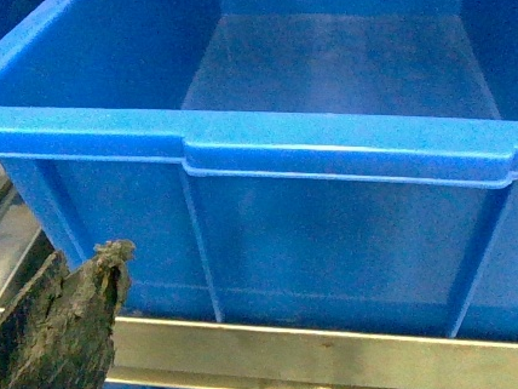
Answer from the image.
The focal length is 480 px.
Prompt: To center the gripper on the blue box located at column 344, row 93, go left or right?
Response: That's right.

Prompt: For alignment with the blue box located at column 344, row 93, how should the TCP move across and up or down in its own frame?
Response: Move 2.0in right and 5.0in down.

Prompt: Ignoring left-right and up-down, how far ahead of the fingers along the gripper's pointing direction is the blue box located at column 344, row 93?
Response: 15.7in ahead.

